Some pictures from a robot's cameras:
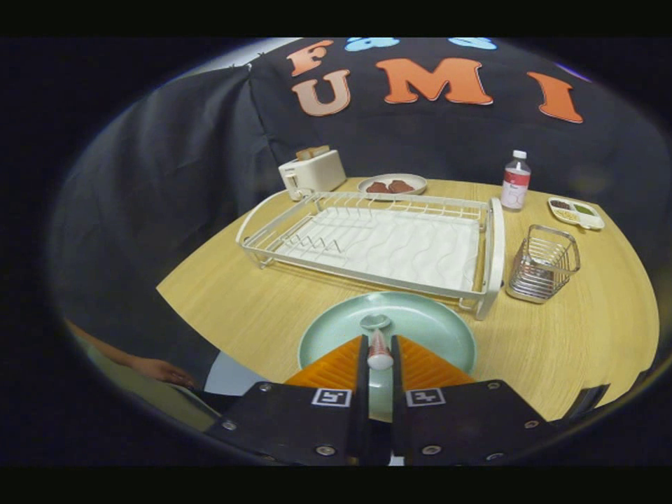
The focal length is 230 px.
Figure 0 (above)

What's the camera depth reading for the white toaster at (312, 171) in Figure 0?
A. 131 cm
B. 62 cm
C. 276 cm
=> B. 62 cm
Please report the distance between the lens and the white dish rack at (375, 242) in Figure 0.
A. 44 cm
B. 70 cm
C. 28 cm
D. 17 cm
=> A. 44 cm
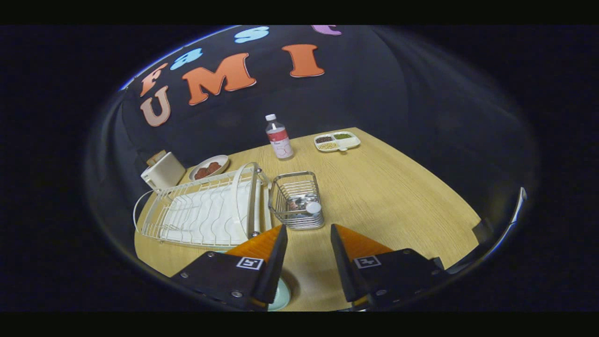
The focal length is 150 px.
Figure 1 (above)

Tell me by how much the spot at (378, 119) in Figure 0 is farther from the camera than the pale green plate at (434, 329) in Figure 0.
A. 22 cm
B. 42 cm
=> B. 42 cm
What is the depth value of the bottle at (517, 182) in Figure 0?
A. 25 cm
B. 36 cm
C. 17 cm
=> B. 36 cm
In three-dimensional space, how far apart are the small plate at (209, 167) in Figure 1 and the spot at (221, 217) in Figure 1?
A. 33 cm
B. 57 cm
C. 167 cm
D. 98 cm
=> A. 33 cm
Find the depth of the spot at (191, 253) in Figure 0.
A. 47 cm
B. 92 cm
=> B. 92 cm
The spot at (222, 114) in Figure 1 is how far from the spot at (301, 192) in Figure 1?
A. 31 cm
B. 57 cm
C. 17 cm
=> B. 57 cm
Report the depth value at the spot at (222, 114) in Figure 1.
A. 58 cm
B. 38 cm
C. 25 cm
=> A. 58 cm
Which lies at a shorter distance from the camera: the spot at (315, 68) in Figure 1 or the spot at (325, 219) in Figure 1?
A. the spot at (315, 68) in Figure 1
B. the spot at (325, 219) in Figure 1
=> B. the spot at (325, 219) in Figure 1
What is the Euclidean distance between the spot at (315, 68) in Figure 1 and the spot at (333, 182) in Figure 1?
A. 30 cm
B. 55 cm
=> B. 55 cm
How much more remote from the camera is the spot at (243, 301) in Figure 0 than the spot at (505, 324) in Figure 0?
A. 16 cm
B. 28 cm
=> A. 16 cm
